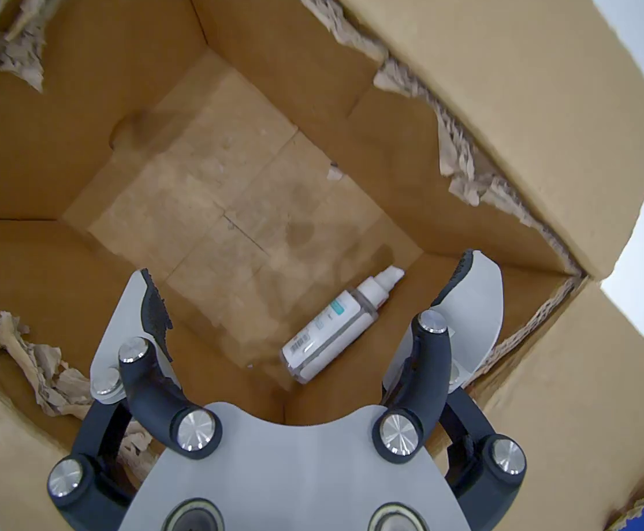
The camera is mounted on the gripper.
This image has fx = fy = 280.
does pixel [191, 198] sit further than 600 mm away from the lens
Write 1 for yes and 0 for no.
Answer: 0
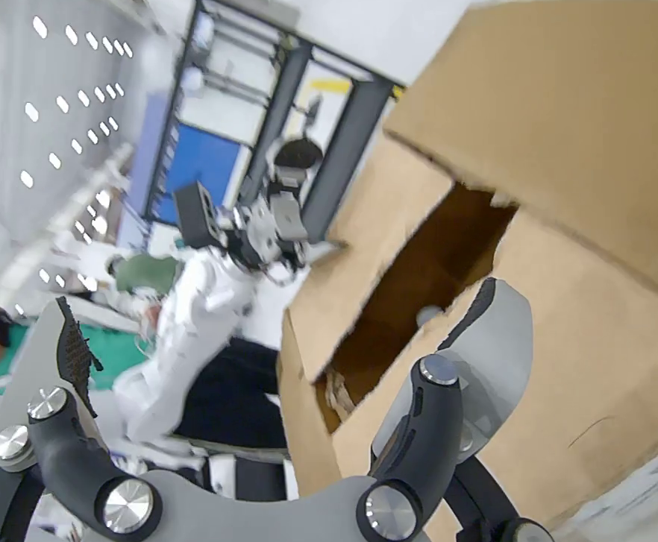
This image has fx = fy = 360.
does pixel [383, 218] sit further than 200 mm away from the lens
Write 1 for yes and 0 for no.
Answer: 1
